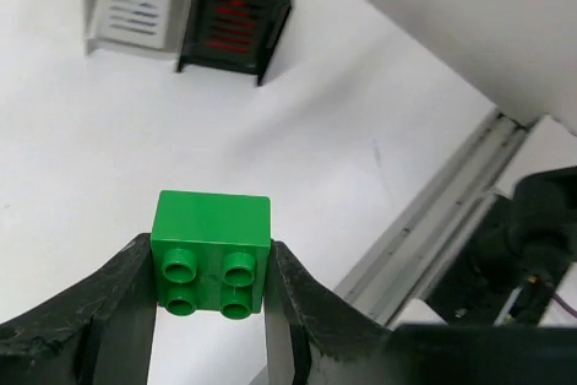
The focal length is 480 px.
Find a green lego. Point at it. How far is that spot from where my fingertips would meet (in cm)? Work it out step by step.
Where the fingertips would meet: pixel (210, 248), depth ≈ 14.9 cm
Green lego: pixel (210, 238), depth ≈ 12.7 cm
Forward = object depth − fingertip depth = 12.7 − 14.9 = -2.2 cm
Right of the fingertips ≈ 0.1 cm
Down from the fingertips ≈ -0.5 cm
Straight-line distance = √(forward² + right² + down²) = √((-2.2)² + 0.1² + (-0.5)²) = 2.3 cm
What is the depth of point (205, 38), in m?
0.56
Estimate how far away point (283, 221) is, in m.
0.52
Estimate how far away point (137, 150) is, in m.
0.53
